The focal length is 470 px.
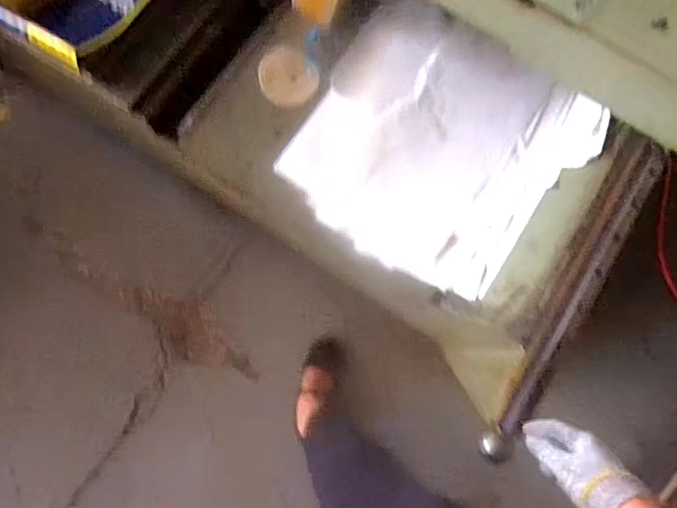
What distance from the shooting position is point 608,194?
731mm

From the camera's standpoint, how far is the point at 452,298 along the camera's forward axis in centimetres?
76.8

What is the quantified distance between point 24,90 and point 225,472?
1.243m

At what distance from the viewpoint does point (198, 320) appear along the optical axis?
1249mm

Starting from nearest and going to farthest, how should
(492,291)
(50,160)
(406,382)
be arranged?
(492,291)
(406,382)
(50,160)

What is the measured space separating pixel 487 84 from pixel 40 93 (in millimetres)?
1300

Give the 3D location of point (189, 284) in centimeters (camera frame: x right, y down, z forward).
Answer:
(-40.2, 8.3, 126.7)

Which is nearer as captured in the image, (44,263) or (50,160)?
(44,263)

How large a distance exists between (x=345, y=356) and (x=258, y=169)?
0.578 m

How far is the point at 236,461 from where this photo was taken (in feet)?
3.939

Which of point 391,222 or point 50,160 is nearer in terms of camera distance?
point 391,222

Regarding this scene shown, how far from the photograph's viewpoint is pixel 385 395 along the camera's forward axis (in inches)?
46.47

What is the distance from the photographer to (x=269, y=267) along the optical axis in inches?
49.83

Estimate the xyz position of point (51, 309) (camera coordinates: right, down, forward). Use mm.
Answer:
(-825, 160, 1344)

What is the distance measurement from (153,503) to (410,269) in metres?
0.917

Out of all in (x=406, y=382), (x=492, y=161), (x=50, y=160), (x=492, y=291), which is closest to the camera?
(x=492, y=291)

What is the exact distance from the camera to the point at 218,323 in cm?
125.0

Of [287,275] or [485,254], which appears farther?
[287,275]

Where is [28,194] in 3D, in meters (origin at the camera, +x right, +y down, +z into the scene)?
(-0.878, -0.169, 1.325)

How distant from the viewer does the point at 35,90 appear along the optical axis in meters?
1.393

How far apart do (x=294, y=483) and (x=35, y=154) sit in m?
1.235

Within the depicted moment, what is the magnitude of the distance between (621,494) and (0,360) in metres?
1.415

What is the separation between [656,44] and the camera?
555 millimetres
